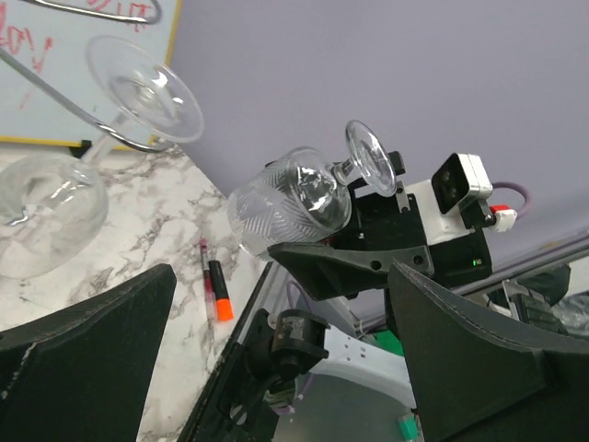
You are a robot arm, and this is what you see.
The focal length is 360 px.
**Question:** Looking at this photo, what's the depth of point 238,148 (metres)?
**Answer:** 0.731 meters.

**Question:** I want to know how far point 467,191 is from the camera. (Unit: metres)
**Answer:** 0.280 meters.

**Question:** 0.4 meters — is point 228,147 closer than that to the camera?
**Answer:** No.

**Question:** How far away does point 506,257 sit from the point where this was shot (metres)?
**Answer:** 0.711 meters.

**Question:** Which is nearer in depth, point 546,219 or point 211,357?
**Answer:** Point 211,357.

**Question:** Say the depth of point 560,147. (Unit: metres)
**Answer:** 0.586 meters.

